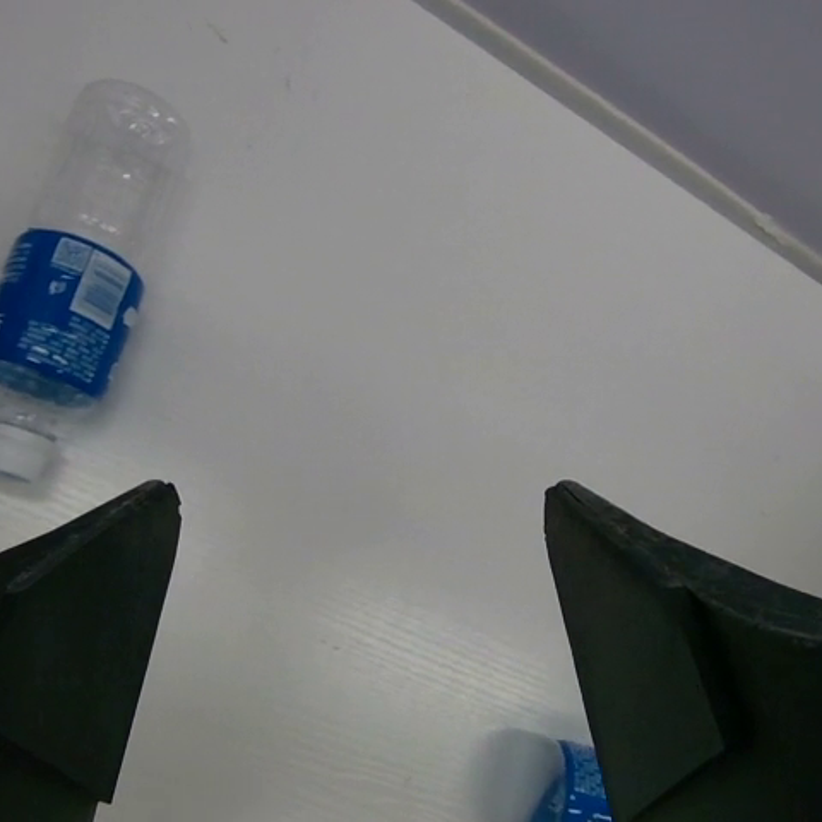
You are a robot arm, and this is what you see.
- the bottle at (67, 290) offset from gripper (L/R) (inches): 6 to the left
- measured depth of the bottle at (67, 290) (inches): 12
